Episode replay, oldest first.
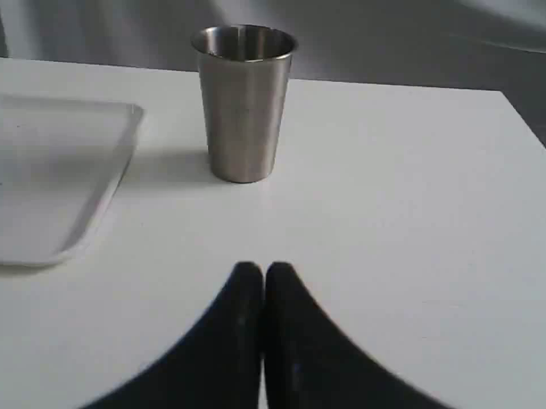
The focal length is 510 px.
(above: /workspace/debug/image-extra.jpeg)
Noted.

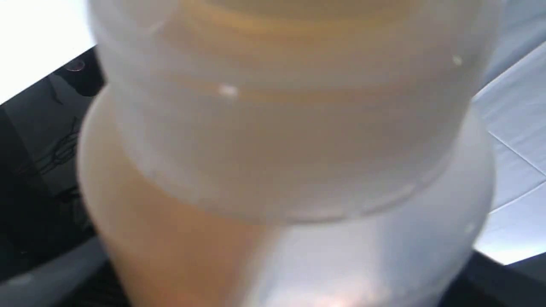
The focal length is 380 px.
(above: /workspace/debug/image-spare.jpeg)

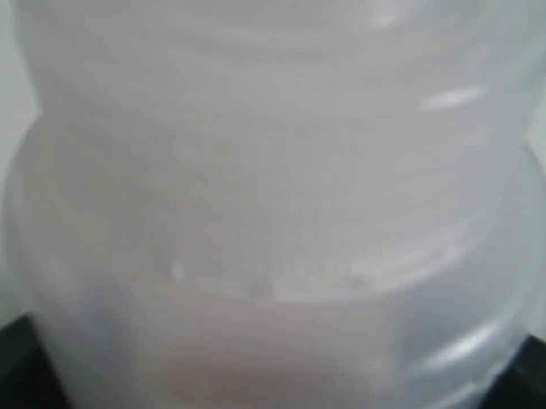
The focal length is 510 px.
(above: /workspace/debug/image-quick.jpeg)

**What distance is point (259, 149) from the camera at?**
0.268 meters

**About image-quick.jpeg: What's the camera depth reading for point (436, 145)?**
0.304 meters

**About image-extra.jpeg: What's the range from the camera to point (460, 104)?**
0.641 meters

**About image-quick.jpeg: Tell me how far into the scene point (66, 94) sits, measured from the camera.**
0.267 meters

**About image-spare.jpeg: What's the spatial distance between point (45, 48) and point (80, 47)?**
0.025 meters

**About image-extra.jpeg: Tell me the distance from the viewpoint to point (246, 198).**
0.450 meters

